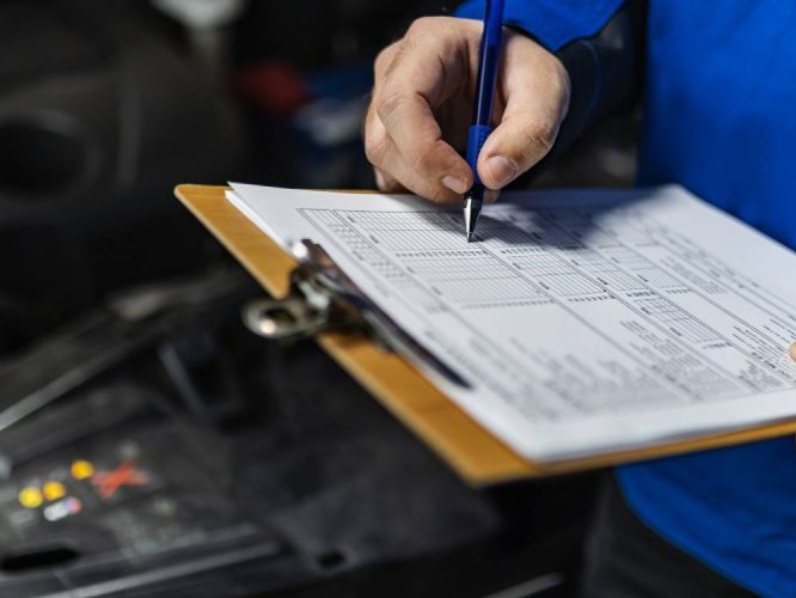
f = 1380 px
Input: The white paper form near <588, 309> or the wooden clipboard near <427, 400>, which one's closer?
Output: That's the wooden clipboard.
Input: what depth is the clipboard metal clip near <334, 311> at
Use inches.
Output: Around 23.4 in.
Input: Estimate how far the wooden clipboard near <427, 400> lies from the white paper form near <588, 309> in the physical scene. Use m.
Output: Roughly 0.129 m in a straight line.
